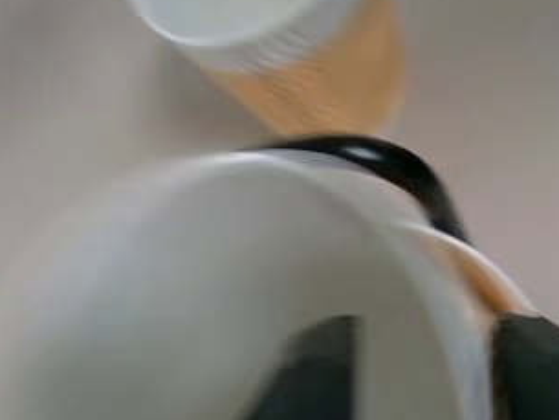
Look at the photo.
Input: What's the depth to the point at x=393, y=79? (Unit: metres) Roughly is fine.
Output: ~0.26 m.
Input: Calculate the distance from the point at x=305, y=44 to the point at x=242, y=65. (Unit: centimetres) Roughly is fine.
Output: ~2 cm.
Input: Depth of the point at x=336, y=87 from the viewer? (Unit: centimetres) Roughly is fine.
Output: ~24 cm.
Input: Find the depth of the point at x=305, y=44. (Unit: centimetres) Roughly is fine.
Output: ~21 cm.
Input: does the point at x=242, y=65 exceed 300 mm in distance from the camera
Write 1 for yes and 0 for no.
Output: 0
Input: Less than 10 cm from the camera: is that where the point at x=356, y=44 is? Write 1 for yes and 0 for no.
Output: 0
